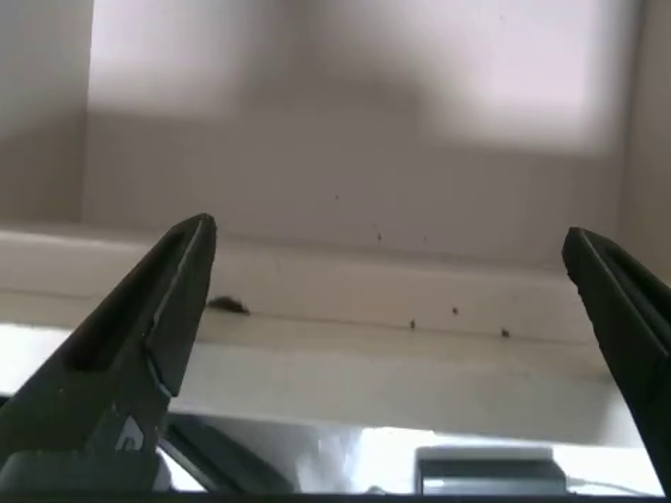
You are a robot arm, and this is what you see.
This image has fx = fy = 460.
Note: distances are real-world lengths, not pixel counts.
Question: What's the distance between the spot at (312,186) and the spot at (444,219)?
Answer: 89 mm

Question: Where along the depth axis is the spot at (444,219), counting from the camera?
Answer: 299 mm

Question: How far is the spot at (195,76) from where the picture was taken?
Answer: 296 mm

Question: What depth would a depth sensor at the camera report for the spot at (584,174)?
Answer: 295 mm

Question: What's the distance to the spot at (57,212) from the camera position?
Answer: 277 mm

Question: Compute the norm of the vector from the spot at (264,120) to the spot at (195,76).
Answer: 51 mm

